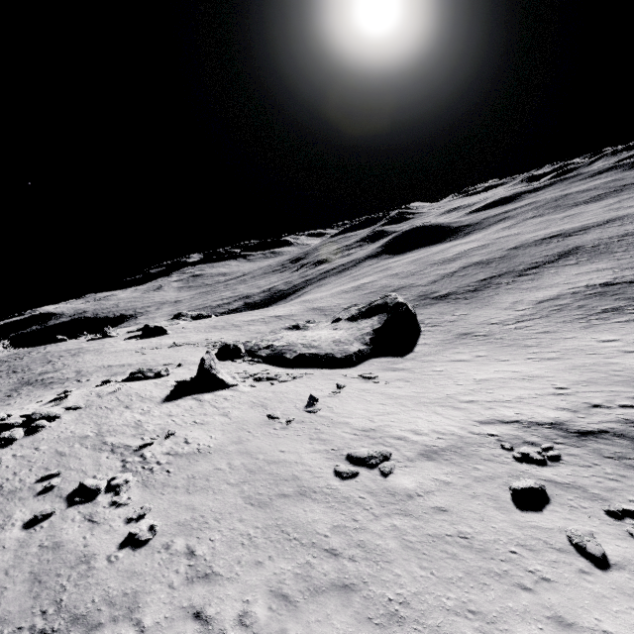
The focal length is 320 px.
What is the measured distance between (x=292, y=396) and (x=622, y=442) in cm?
1822

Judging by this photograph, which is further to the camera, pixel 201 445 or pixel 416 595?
pixel 201 445

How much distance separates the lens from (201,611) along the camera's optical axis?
334 inches

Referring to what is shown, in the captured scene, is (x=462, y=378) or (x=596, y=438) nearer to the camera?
(x=596, y=438)

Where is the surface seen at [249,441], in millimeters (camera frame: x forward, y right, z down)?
(16922, -3622, 6637)

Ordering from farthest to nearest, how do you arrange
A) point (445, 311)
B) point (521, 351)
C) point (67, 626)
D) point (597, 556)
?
1. point (445, 311)
2. point (521, 351)
3. point (597, 556)
4. point (67, 626)

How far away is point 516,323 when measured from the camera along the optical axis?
37812 mm

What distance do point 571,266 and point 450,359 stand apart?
1411 inches

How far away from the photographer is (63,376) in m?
37.6

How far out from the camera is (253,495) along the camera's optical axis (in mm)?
12750

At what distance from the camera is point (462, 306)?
51000mm

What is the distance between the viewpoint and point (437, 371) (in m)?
27.5

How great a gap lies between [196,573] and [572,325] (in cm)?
3809

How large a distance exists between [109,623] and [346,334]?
35.3 metres

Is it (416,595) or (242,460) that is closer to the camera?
(416,595)

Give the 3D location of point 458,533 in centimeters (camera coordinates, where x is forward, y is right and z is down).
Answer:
(1038, 462, 708)

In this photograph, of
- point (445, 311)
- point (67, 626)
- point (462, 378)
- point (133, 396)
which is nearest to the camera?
point (67, 626)

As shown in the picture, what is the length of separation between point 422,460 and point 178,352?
39.7 metres

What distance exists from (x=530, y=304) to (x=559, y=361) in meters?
20.6

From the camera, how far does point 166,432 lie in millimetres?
18109

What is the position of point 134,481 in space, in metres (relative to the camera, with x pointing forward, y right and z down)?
(13.91, -8.02, 7.24)

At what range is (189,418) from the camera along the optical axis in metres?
19.7

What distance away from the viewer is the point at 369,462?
14398 millimetres
